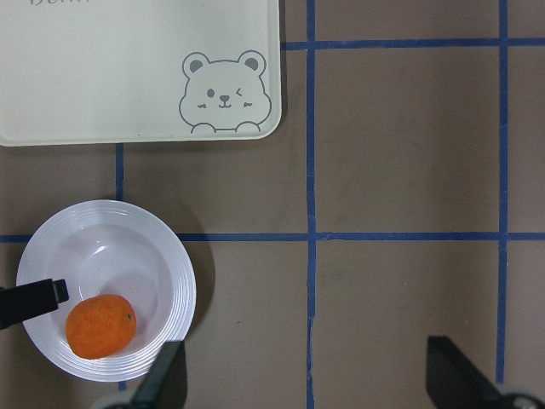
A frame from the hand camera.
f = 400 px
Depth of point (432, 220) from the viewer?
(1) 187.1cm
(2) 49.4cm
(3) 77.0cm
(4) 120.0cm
(2) 49.4cm
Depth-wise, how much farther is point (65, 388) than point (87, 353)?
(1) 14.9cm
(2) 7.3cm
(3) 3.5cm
(2) 7.3cm
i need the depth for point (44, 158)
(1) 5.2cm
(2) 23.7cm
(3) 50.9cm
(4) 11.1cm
(3) 50.9cm
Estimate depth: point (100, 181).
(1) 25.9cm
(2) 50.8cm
(2) 50.8cm
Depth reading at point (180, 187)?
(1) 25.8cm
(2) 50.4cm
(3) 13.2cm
(2) 50.4cm
